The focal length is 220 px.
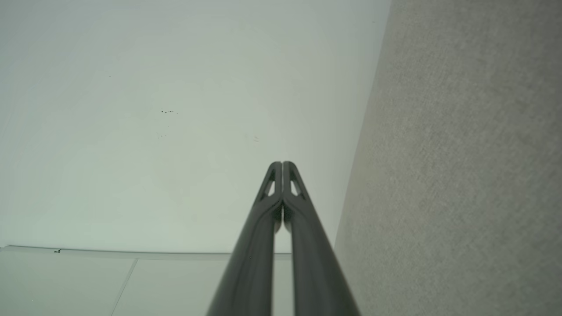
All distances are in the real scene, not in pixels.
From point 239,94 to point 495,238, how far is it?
0.508 m

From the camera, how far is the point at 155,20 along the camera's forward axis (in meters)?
0.458

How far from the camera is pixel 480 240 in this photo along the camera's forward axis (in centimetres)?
14.0

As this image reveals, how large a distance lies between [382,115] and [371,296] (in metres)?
0.268

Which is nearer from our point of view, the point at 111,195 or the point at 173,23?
the point at 173,23

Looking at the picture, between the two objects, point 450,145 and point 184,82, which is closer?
point 450,145

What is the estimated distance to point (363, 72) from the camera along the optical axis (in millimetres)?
503

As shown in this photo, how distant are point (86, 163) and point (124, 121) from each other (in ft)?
0.682

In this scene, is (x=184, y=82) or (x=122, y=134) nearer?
(x=184, y=82)

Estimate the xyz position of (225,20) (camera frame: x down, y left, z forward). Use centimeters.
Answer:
(-29.4, 11.8, 46.2)

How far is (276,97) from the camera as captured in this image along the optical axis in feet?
1.749

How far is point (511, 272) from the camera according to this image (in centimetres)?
12.2

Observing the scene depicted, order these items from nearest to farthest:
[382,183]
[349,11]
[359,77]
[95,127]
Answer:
[382,183], [349,11], [359,77], [95,127]

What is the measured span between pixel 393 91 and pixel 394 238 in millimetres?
178

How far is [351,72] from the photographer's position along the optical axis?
1.663 feet

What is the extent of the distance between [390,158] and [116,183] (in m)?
0.752

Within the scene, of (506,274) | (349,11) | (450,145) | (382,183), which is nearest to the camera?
(506,274)

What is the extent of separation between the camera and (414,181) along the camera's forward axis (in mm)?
217

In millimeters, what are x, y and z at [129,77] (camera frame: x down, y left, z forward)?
(-191, 365, 509)

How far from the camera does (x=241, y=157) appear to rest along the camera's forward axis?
0.615 meters

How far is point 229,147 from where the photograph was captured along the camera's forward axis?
0.597m

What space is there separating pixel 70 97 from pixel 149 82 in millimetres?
220

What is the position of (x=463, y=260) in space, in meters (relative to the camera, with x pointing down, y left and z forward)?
(0.079, -0.137, 0.155)
